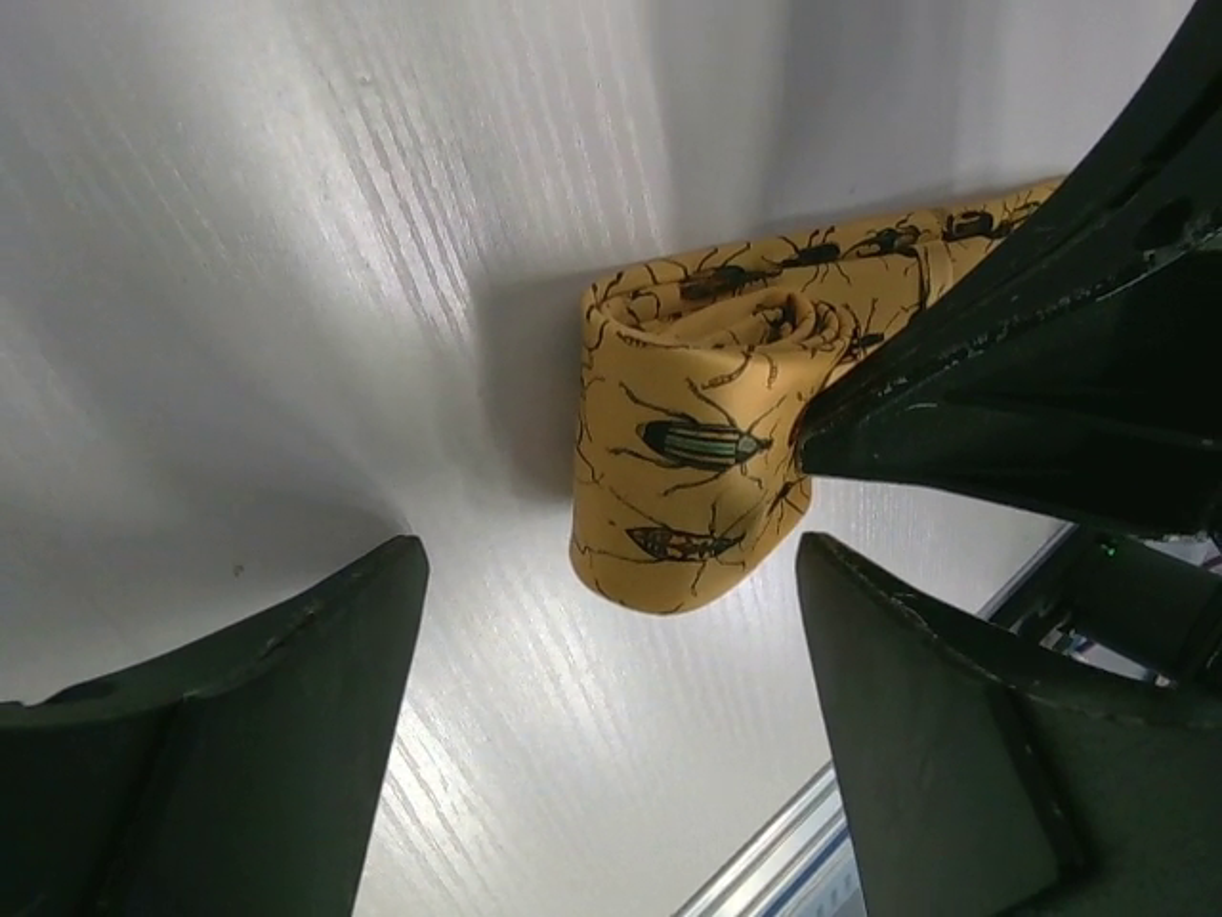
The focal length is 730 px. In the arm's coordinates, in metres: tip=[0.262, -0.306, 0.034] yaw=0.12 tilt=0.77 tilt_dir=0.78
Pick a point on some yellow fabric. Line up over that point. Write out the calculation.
Yellow fabric: pixel (684, 516)
Where the gripper would land: (595, 547)
Gap right in the image: about 0.013 m
Gap up in the image: about 0.008 m
Image right, in the arm's axes = (cos(yaw), sin(yaw)) = (cos(0.12), sin(0.12)) = (0.993, 0.120)
Image up, in the arm's axes = (-sin(yaw), cos(yaw)) = (-0.120, 0.993)
Move = gap right * image right + gap up * image up = 0.013 * (0.993, 0.120) + 0.008 * (-0.120, 0.993) = (0.012, 0.010) m
Target = tip + move = (0.262, -0.306) + (0.012, 0.010) = (0.274, -0.296) m
Length of the move = sqrt(0.012^2 + 0.010^2) = 0.016 m
Lined up before the move (within 0.02 m)? 0.016 < 0.02, so yes
